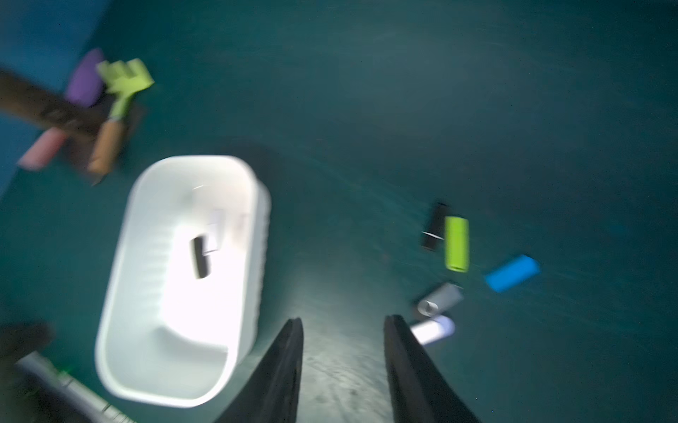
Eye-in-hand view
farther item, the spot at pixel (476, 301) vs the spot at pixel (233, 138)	The spot at pixel (233, 138).
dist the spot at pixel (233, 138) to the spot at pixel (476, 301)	395 millimetres.
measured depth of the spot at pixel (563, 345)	255 millimetres.
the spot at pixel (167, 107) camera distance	408 millimetres.
